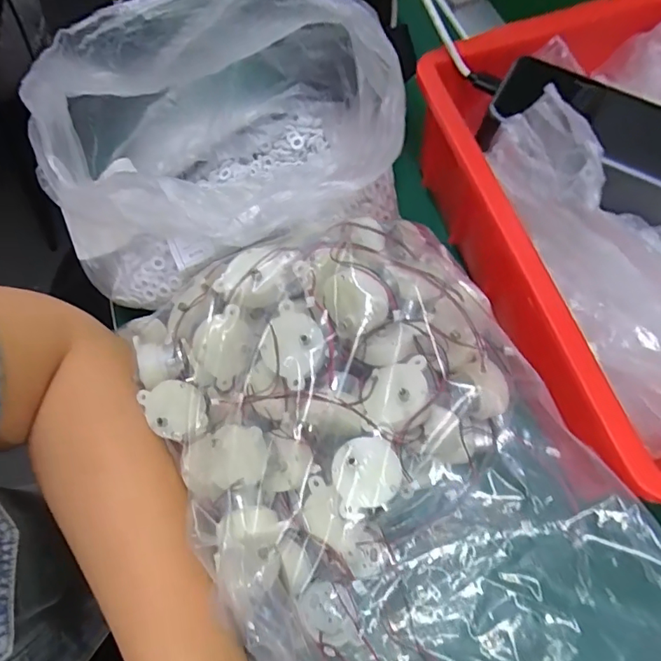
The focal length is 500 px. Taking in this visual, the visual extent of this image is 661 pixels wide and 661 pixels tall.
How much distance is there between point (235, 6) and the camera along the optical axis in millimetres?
233

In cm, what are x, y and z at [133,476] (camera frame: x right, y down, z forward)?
(-10.8, 8.0, 25.7)

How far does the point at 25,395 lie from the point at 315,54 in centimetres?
27.0

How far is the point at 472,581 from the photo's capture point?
0.194 meters

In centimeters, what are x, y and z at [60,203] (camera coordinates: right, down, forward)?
(-17.0, -7.8, 30.4)

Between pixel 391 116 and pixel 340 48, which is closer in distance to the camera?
pixel 391 116

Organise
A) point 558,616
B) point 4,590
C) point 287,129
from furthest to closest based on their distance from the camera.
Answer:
point 287,129, point 4,590, point 558,616

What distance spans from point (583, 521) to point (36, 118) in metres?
0.348

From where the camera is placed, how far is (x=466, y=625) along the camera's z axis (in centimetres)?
18.5

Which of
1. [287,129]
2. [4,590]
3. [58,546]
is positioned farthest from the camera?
[287,129]

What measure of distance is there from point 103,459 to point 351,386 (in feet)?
0.461

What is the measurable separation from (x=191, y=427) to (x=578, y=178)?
0.222 metres

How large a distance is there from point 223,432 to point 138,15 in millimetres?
190

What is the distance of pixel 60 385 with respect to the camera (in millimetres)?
257

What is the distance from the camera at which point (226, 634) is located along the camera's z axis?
0.223m

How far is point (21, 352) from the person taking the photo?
0.252 m

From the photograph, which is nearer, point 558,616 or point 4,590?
point 558,616

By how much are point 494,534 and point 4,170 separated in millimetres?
1725

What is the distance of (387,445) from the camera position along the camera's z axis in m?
0.229

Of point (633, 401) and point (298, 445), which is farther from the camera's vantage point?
point (633, 401)

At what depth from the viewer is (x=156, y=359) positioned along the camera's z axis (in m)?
0.281

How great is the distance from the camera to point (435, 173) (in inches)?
14.77

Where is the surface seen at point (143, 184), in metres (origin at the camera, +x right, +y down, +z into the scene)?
(-0.107, -0.081, 0.281)
